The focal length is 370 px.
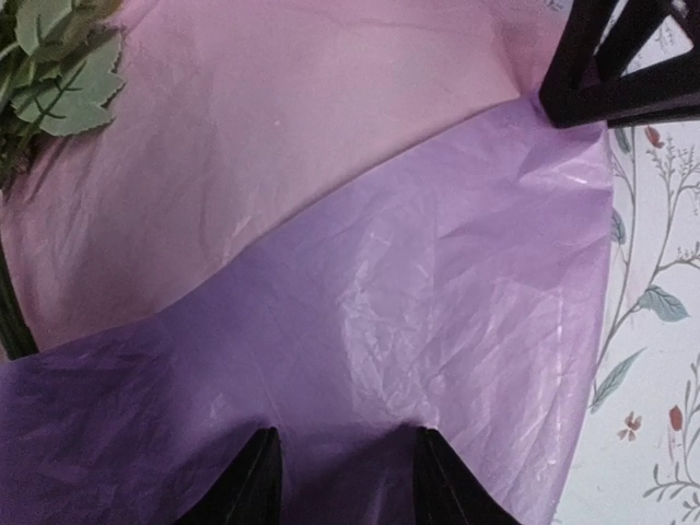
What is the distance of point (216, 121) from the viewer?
121 mm

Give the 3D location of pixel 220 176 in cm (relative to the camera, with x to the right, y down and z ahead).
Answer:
(-4.1, -2.7, 11.6)

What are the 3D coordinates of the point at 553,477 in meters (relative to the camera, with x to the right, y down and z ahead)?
(0.065, 0.069, 0.090)

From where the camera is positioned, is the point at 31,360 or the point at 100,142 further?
the point at 100,142

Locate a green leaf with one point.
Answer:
[66, 77]

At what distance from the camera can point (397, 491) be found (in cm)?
9.1

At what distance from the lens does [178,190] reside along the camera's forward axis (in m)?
0.115

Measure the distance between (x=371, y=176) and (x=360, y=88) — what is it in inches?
1.43

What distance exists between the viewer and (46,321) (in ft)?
0.338

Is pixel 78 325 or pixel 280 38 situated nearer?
pixel 78 325

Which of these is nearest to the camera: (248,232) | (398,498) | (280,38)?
(398,498)

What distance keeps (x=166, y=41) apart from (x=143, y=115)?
0.043 metres

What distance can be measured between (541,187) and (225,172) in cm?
10.6

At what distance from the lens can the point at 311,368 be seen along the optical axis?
101 mm

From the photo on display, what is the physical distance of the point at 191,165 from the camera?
0.384 ft

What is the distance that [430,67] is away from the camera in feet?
0.415

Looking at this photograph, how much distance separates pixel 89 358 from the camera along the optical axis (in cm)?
10.0

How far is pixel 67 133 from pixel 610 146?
0.209 metres
